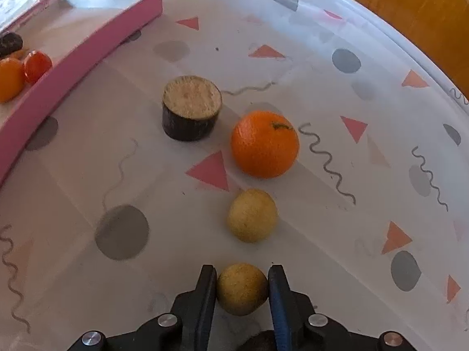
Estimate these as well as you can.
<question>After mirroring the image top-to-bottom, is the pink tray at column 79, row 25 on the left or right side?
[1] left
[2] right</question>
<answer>[1]</answer>
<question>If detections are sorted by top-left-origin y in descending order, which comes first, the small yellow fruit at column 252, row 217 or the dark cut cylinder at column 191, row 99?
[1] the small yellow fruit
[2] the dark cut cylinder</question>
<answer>[1]</answer>
